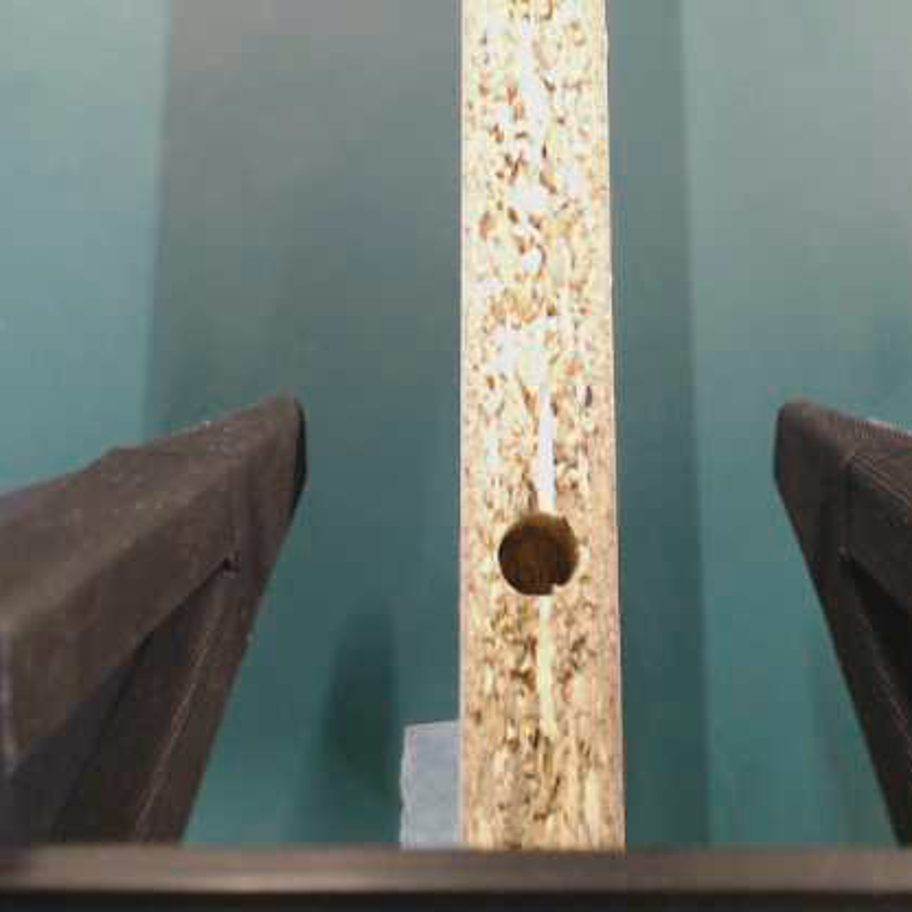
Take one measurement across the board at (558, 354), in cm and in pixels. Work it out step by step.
Physical size: about 1.5 cm
Endpoints: (461, 354), (614, 354)
Size in pixels = 614 - 461 = 153 px
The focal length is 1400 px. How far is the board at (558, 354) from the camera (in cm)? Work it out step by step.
Depth = focal length * physical size / size in pixels = 1400 * 1.5 / 153 = 13.7 cm
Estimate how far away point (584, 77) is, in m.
0.14
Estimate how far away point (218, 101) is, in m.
0.20
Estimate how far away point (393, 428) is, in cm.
18.7
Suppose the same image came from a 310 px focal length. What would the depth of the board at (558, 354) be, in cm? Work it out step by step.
Depth = focal length * physical size / size in pixels = 310 * 1.5 / 153 = 3.0 cm
